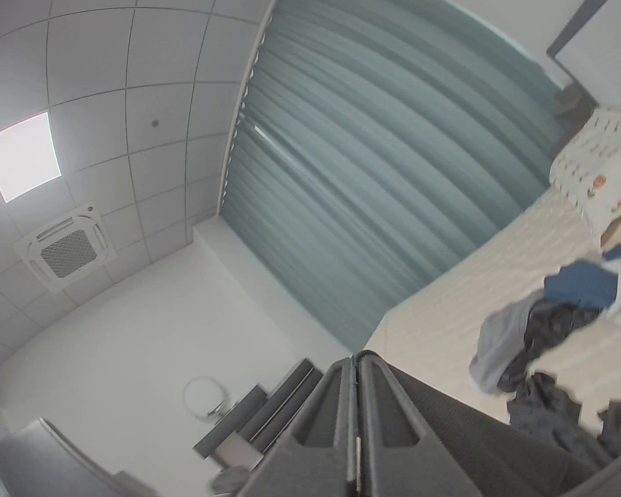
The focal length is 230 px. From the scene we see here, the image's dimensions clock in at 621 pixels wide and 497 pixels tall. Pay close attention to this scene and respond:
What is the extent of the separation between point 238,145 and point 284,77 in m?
1.031

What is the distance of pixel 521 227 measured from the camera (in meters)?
0.772

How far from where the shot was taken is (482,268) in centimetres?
88.6

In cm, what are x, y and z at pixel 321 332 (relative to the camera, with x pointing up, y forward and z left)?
(-113.8, 300.0, -12.8)

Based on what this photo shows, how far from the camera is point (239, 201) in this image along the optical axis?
2987mm

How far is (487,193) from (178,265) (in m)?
3.695

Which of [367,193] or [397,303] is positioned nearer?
[367,193]

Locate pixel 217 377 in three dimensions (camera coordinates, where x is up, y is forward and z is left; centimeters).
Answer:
(-156.6, 255.4, 119.1)

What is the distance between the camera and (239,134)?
2422 mm

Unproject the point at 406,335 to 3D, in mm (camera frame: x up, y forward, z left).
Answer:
(-473, 1102, -502)

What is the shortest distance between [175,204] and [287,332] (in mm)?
2109

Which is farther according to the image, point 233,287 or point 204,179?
point 233,287

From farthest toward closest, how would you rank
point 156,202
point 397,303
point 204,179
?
point 204,179 → point 156,202 → point 397,303

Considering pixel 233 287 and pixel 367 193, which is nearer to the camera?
pixel 367 193

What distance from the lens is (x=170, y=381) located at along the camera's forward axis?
2.341 metres

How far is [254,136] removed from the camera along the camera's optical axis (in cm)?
227.7

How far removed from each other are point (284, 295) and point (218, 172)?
1.838m

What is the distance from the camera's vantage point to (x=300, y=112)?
179.4 cm

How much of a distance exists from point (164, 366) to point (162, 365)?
0.038m

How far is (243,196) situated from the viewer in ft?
9.409

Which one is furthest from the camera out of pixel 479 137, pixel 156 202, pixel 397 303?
pixel 156 202

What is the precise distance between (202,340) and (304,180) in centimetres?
233.4

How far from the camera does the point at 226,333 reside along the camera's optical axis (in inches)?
113.93
